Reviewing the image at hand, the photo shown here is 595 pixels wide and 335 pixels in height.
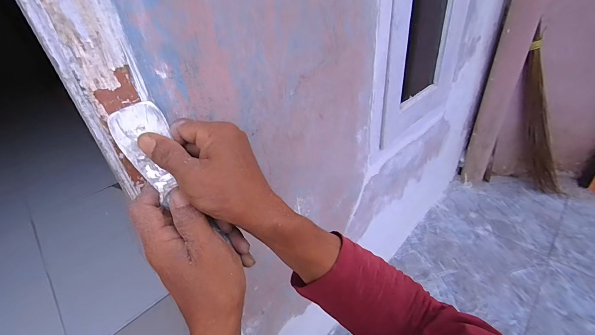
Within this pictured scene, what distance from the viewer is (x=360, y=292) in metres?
0.300

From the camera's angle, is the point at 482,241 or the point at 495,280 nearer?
the point at 495,280

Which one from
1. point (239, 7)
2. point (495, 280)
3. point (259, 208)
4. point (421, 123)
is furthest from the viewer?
point (495, 280)

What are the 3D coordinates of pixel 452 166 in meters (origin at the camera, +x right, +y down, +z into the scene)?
(0.671, -0.003, 1.225)

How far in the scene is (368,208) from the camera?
74.4 cm

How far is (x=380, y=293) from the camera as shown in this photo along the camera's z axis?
1.008ft

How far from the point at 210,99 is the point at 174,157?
0.094 meters

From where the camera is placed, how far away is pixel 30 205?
4.322ft

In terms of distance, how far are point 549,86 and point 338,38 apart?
1136 mm

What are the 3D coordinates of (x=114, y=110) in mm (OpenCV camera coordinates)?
(-162, -51, 252)

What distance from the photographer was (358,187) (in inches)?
25.76

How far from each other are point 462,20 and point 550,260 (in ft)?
2.736

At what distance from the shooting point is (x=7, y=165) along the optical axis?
1583 mm

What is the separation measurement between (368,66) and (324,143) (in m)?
0.164

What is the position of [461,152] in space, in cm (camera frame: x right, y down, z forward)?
(69.2, -6.1, 120.0)

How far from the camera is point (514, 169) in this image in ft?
4.182

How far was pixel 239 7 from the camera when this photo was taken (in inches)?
11.63

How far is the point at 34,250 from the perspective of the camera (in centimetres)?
109.4

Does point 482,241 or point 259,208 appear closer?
point 259,208

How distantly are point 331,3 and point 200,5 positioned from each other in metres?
0.197

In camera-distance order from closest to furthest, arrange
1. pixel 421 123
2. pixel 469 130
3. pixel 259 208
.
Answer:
pixel 259 208 → pixel 421 123 → pixel 469 130

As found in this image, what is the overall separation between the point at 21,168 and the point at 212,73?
6.280 feet

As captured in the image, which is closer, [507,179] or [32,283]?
[32,283]
